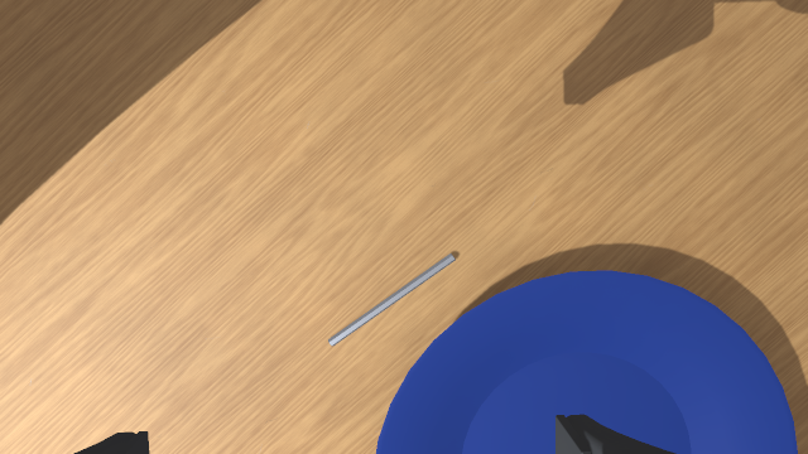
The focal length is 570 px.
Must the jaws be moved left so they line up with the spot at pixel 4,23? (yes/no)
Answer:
yes
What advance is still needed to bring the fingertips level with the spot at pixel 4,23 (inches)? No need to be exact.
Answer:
7 in
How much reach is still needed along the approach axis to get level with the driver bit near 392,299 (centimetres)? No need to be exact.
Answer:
17 cm
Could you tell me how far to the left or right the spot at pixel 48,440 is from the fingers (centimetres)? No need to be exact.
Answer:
18 cm left
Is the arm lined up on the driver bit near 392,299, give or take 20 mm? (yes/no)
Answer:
yes
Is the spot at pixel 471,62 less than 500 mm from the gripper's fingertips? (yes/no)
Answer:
yes
